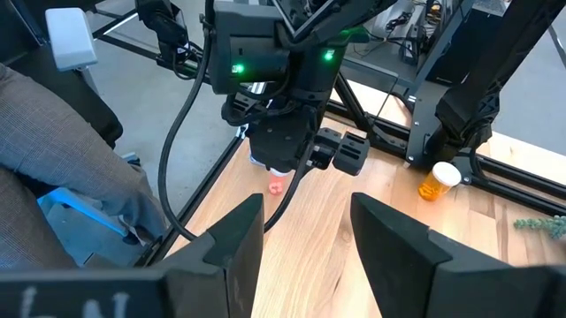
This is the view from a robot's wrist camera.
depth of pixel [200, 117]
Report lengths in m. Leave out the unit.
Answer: 1.73
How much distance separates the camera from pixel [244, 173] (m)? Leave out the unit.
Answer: 0.46
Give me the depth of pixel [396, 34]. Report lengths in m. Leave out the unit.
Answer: 2.66
